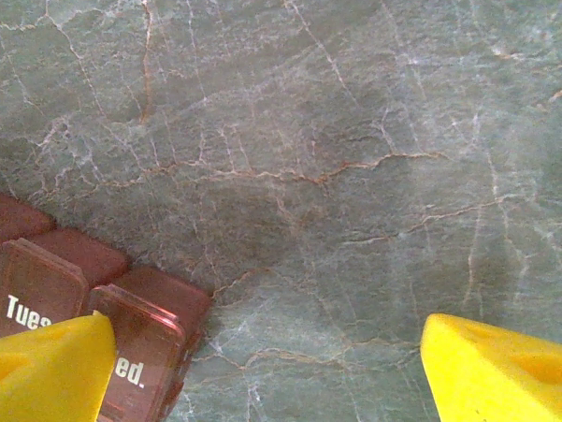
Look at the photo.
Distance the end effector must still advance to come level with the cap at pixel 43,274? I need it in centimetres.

Around 0.8 cm

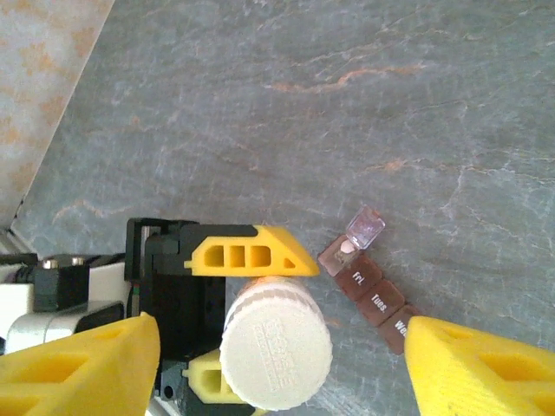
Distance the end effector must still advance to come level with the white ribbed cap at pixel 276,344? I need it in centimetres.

Around 1.8 cm

